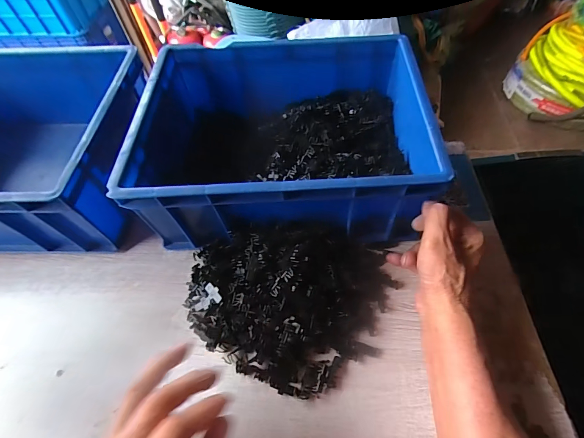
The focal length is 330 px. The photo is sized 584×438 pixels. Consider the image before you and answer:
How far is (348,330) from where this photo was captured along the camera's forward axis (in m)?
0.357

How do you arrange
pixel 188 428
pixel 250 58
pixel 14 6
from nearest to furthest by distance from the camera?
pixel 188 428
pixel 250 58
pixel 14 6

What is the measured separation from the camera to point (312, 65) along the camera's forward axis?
493mm

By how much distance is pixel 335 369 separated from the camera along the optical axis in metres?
0.339

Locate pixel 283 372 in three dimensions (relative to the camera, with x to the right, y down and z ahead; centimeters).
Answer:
(-0.8, 15.8, 34.1)

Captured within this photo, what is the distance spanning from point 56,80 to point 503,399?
27.25 inches

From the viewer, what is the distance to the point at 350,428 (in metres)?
0.312

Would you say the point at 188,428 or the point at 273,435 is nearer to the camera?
the point at 188,428

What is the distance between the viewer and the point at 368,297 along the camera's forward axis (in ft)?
1.238

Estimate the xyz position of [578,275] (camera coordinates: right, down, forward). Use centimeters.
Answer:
(49.6, 9.7, 53.8)

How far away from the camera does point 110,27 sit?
1879mm

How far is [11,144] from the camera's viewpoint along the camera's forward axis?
0.572 metres

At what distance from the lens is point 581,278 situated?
1.747ft

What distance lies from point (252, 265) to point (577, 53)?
1.962m

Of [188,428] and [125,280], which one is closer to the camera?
[188,428]

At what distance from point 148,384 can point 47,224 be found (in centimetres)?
24.4

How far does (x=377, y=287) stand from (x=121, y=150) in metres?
0.321

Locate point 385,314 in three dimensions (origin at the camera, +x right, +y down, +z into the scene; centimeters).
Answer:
(10.7, 10.8, 36.7)

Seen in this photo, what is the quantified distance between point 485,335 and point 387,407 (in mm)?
135

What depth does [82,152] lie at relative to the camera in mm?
373

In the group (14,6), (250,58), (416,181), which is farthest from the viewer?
(14,6)

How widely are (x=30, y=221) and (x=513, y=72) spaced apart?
212.5 centimetres

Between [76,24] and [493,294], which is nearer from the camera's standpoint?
[493,294]
